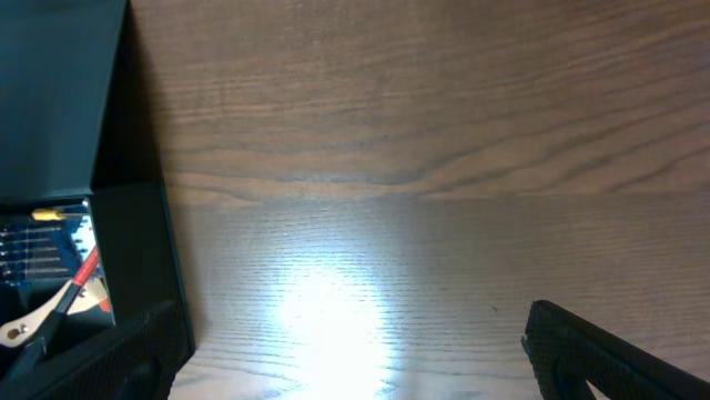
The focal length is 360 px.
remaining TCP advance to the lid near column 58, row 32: 27.3 cm
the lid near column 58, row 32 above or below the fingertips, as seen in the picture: Above
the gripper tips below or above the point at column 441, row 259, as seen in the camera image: Below
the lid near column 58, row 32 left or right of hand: Left
